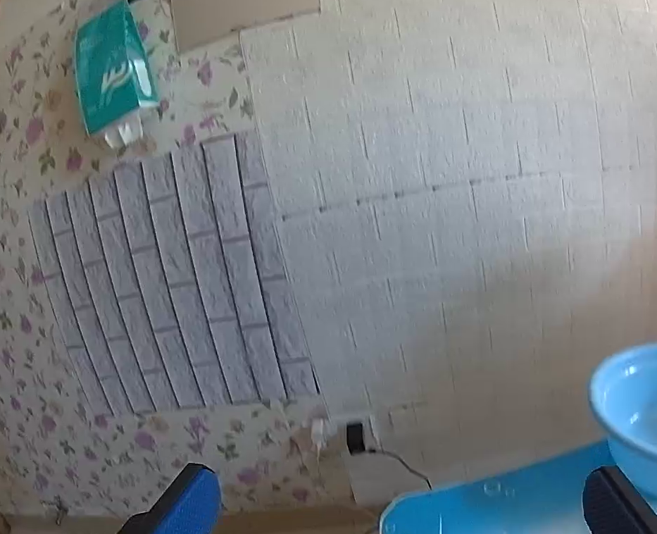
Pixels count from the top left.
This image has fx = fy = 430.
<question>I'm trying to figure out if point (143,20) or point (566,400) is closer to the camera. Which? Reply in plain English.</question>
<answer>I'd say point (143,20).</answer>
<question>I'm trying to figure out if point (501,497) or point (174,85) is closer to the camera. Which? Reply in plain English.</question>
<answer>I'd say point (501,497).</answer>
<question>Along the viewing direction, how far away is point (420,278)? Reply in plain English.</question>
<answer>I'd estimate 0.858 meters.</answer>
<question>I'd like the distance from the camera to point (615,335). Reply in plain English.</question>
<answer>It's 0.846 meters away.</answer>
